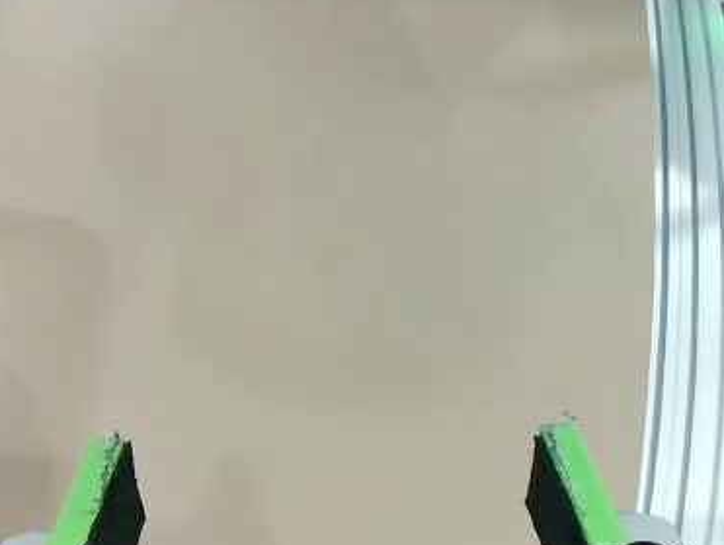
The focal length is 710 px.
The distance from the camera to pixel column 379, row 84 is 440 mm.
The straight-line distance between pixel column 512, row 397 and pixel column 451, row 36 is 246 mm.
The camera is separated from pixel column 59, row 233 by 387 mm.
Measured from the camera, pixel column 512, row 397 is 366 mm away.
